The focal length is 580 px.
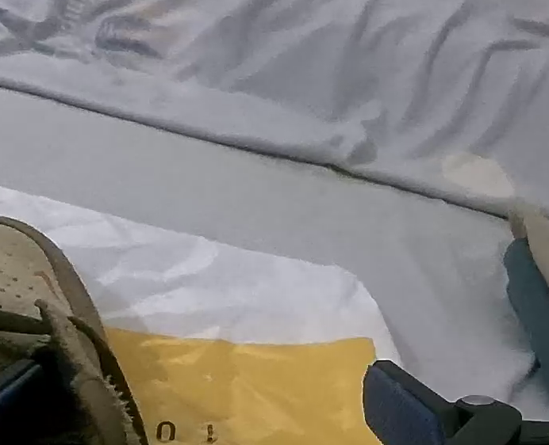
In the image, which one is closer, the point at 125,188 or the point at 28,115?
the point at 125,188

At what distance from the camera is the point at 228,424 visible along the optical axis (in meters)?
0.227

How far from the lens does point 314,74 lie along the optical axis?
0.748m

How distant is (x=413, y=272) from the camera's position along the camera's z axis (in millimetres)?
458

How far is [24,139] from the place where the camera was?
16.67 inches

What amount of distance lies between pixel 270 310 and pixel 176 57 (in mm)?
484

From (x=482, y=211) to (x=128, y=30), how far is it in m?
0.478

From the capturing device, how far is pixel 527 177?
738 millimetres

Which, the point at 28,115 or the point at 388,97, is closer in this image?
the point at 28,115

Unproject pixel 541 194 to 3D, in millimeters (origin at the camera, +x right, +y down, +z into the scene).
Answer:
(349, -37, 719)

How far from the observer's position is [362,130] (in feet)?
2.278

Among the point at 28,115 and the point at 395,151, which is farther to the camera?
the point at 395,151

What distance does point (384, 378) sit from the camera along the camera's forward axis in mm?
123

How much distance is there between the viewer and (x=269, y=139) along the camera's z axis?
587 millimetres

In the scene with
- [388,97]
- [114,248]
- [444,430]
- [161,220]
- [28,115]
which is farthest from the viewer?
[388,97]

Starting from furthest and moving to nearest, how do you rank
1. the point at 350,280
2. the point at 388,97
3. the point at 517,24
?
the point at 517,24, the point at 388,97, the point at 350,280

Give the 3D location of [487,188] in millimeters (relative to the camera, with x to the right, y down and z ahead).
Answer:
(260, -41, 692)

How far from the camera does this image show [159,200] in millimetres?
414

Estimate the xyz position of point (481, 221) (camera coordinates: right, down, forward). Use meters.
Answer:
(0.229, -0.002, 0.629)

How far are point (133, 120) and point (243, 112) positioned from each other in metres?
0.145

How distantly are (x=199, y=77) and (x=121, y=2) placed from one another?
5.88 inches

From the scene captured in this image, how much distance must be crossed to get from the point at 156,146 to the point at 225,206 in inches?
3.94

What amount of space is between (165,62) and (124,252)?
1.443ft
